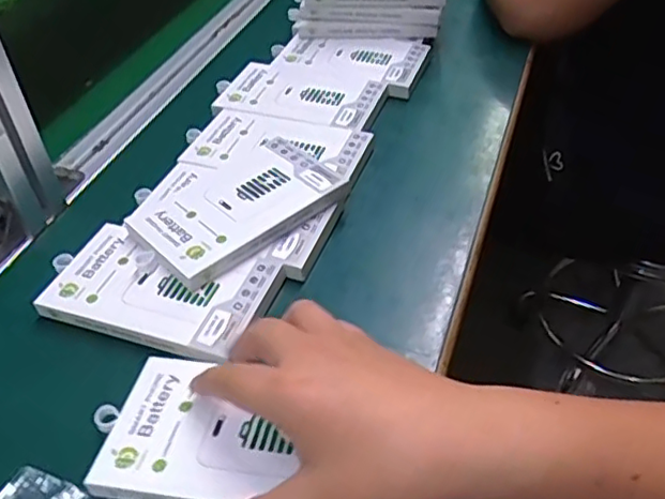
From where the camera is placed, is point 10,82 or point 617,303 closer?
point 10,82

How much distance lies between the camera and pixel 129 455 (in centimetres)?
32.5

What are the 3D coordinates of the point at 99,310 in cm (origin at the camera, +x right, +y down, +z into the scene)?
(-14.0, 3.6, 39.7)

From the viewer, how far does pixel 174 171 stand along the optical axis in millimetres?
492

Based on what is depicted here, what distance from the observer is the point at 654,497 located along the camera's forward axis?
10.31 inches

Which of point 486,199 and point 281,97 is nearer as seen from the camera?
point 486,199

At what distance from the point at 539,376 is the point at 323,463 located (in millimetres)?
946

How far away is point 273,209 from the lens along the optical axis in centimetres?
43.4

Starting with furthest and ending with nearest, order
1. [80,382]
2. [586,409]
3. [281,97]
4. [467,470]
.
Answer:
[281,97]
[80,382]
[586,409]
[467,470]

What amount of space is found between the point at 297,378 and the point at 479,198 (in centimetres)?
25.3

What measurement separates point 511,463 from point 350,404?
0.216 ft

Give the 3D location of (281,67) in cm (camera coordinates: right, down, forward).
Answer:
(-4.7, -16.5, 59.7)

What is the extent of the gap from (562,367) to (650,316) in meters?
0.236

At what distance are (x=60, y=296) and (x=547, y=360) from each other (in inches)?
35.67

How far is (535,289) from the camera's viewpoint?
4.012ft

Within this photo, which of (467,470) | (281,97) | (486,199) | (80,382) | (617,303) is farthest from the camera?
(617,303)

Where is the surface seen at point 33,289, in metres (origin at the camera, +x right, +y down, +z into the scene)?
(-0.193, 0.026, 0.429)

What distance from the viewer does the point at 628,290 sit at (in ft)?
3.856

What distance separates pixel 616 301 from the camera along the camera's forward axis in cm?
120.2

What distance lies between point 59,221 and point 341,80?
259 mm

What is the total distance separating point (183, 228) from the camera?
0.425 metres

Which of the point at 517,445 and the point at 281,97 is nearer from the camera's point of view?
the point at 517,445

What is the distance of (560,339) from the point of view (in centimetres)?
121.5
